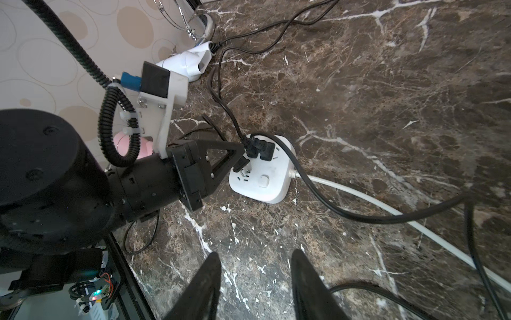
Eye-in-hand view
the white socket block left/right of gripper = right
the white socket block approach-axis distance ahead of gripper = 0.16 m
